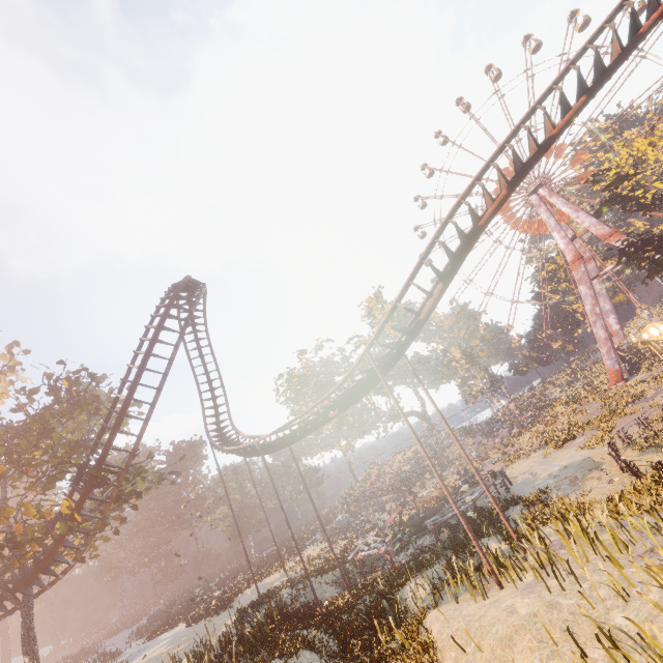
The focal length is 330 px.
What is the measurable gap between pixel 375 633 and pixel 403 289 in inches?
546

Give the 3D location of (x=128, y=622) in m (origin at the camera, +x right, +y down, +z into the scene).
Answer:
(-32.72, 46.95, 53.56)

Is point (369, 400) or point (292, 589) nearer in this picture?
point (292, 589)

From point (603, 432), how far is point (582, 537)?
56.5 ft

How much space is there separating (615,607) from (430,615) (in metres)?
6.02

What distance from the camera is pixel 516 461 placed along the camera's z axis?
28297 millimetres

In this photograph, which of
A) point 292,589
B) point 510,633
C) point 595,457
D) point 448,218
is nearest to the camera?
point 510,633

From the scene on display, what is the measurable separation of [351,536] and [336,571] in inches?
514

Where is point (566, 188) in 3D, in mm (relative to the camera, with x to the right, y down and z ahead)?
(32692, -19991, 46188)

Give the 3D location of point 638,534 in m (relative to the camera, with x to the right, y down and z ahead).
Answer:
(9.20, 6.07, 9.93)

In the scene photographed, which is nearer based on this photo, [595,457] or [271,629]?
[271,629]

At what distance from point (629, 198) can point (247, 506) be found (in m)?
68.9

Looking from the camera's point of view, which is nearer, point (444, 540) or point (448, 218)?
point (448, 218)

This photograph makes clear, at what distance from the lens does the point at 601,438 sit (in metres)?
21.5

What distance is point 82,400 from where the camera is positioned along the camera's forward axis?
21875mm

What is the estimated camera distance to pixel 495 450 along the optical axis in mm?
41594

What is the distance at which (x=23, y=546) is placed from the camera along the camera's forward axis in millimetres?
15656

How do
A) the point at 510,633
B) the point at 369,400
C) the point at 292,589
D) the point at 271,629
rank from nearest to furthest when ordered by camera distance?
the point at 510,633, the point at 271,629, the point at 292,589, the point at 369,400

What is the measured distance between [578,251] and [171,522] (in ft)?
261

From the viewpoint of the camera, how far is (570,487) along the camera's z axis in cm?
1714

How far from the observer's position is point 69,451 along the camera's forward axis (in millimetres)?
20094

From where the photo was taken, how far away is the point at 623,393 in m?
31.9

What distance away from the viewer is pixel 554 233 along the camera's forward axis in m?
45.2
